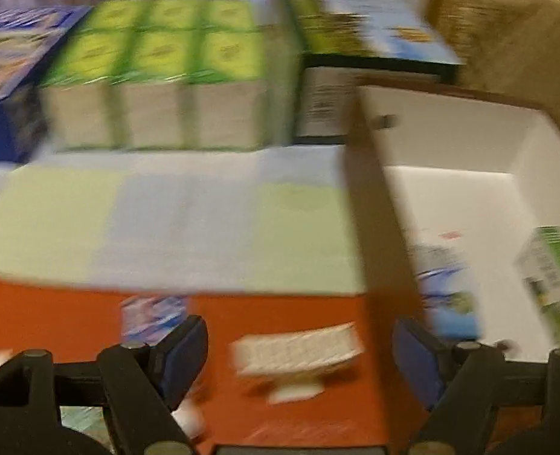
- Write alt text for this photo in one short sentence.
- A blurry view past a gripper's dark fingers shows packets and boxes on a table, with an open white-lined box on the right.
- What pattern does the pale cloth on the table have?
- Large pastel checks or blocks
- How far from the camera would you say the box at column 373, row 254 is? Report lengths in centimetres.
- 36.6 cm
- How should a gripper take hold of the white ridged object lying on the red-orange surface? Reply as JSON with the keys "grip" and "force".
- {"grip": "close the fingers across its narrow sides, near the middle", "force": "gentle"}
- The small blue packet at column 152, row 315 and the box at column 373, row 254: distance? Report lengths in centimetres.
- 18.3 cm
